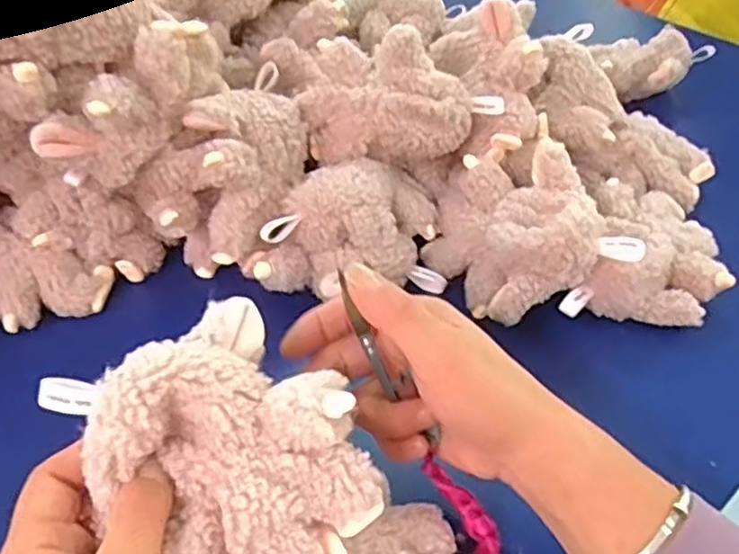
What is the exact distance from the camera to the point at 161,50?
1.389 ft

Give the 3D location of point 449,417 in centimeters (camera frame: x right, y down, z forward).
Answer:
(3.8, 6.6, 32.2)

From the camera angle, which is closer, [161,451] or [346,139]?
[161,451]

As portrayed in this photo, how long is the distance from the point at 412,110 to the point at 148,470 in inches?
11.96

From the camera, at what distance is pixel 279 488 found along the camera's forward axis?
11.22 inches

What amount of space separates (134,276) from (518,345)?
29.5cm

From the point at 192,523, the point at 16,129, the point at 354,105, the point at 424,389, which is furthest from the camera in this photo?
the point at 354,105

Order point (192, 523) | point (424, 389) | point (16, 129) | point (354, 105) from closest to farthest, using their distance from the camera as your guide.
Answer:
1. point (192, 523)
2. point (424, 389)
3. point (16, 129)
4. point (354, 105)

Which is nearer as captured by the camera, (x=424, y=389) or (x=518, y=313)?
(x=424, y=389)

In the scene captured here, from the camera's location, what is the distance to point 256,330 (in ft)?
1.08

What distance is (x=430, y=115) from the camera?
1.592 ft

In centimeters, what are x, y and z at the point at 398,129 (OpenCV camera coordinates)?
(2.0, -10.5, 48.8)

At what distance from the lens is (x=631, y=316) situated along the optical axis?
475 mm

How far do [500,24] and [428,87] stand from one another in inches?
3.67

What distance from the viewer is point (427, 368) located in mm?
311

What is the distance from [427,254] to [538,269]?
9.6cm

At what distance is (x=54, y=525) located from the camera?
283 millimetres

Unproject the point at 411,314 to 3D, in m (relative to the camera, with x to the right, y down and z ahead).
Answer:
(0.019, 0.017, 0.309)

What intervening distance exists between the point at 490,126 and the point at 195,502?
345mm

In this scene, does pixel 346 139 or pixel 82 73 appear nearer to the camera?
pixel 82 73

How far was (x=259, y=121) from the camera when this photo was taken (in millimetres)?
472

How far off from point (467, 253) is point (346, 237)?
0.09 m

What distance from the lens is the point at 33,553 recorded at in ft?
0.89
